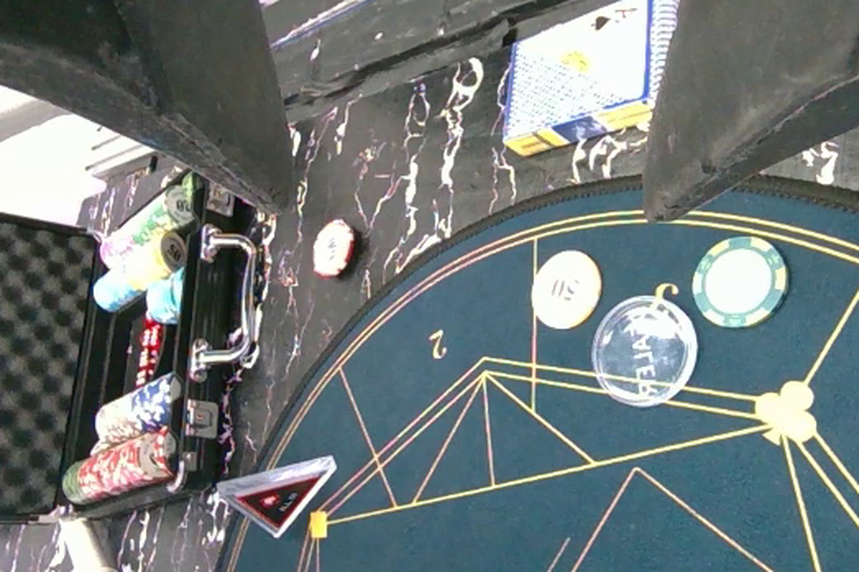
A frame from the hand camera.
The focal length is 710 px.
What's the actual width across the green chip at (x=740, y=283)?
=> Around 1.5 inches
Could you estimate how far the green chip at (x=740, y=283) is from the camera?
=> Around 11.8 inches
